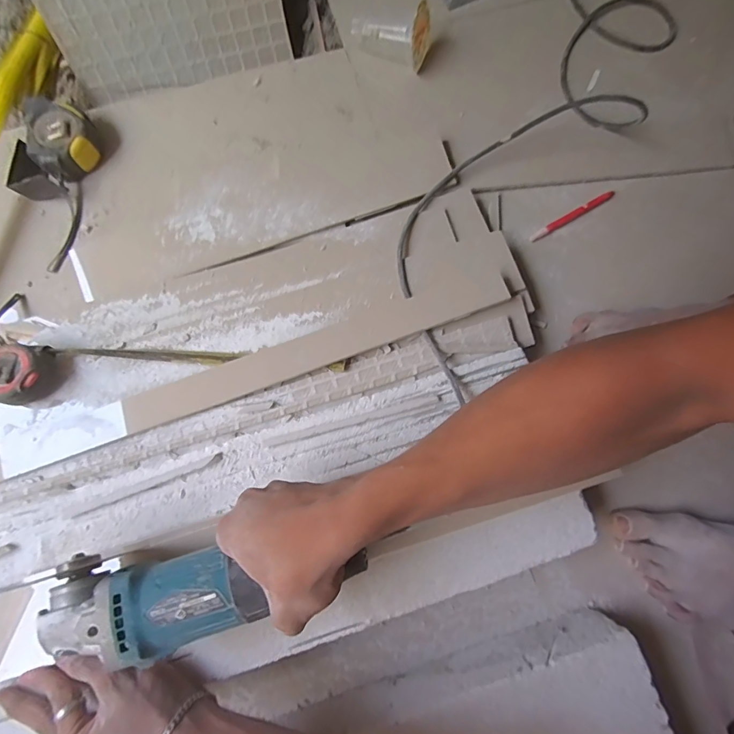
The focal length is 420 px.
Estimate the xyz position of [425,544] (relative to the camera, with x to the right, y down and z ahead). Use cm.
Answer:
(5.4, 16.5, 40.0)

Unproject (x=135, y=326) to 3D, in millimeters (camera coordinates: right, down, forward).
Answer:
(-258, -45, 468)

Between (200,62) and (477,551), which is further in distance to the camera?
(200,62)

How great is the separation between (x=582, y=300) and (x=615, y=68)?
34.8 centimetres

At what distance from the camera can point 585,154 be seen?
552 millimetres

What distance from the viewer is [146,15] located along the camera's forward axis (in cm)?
53.6

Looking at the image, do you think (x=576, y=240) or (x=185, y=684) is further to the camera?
(x=576, y=240)

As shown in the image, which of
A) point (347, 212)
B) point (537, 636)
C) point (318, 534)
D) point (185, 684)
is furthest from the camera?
point (347, 212)

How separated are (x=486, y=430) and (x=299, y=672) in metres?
0.35

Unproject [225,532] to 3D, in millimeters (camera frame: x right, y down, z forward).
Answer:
(-105, 122, 313)

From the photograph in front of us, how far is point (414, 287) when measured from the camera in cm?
47.3

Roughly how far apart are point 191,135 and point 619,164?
0.56 m

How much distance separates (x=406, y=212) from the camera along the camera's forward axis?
20.27 inches

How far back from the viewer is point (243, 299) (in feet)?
1.57

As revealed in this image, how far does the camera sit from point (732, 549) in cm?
42.7

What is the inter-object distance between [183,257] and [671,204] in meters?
0.62

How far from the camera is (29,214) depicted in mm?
534

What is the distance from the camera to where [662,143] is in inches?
22.04

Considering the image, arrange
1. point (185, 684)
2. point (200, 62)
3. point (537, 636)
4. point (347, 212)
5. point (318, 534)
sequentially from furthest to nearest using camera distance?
point (200, 62) > point (347, 212) > point (537, 636) > point (185, 684) > point (318, 534)

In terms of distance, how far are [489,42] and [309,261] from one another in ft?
1.33

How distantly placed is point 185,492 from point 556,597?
0.40 meters

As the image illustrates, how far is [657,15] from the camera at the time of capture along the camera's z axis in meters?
0.58

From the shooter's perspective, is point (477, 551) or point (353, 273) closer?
point (477, 551)
